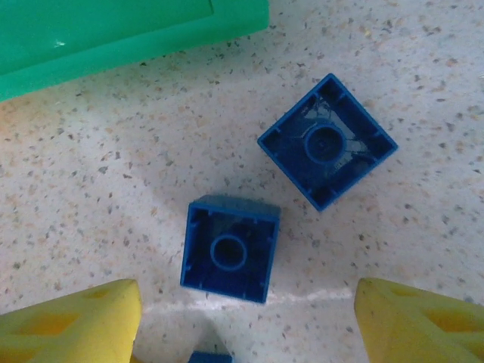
remaining stroke from the jaw tips to the blue brick seen at (327, 143): 3 centimeters.
sensor-to-open-topped green plastic bin seen at (56, 41) distance: 9 centimeters.
Aim at the blue brick seen at (327, 143) image vertical direction: Up.
the open-topped green plastic bin seen at (56, 41) offset from gripper (L/R): 6 centimeters to the left.
the blue brick seen at (327, 143) left or right of hand: Right.
Image vertical correction to aim the jaws at the open-topped green plastic bin seen at (56, 41): Up.
